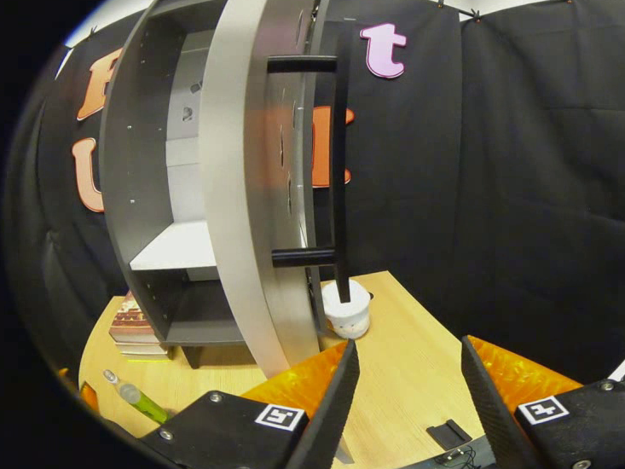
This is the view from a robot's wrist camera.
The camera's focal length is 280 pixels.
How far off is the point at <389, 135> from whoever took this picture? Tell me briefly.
Roughly 32.9 inches from the viewpoint.
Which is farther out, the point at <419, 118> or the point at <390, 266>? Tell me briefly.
I'd go with the point at <390, 266>.
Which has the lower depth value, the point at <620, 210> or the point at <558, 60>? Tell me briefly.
The point at <620, 210>.
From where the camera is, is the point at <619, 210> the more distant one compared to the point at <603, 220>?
no
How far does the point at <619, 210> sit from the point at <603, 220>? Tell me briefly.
It's about 2.4 inches.
